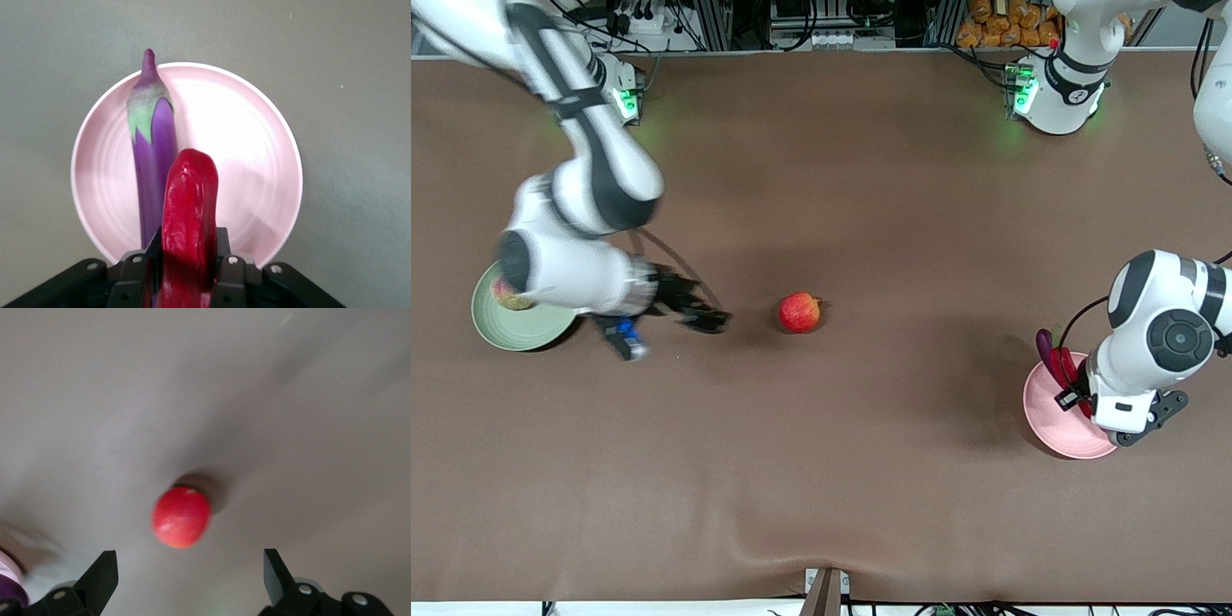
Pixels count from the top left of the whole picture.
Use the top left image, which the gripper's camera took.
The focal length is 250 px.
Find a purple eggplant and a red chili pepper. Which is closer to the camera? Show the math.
Purple eggplant: pixel (153, 160), depth ≈ 18.2 cm
Red chili pepper: pixel (186, 205), depth ≈ 12.0 cm
Depths: 12.0 < 18.2
Closer to the camera: red chili pepper
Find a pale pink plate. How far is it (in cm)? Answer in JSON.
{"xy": [257, 160], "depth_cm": 22.0}
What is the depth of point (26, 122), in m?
0.244
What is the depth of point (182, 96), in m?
0.219
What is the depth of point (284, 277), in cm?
10.3
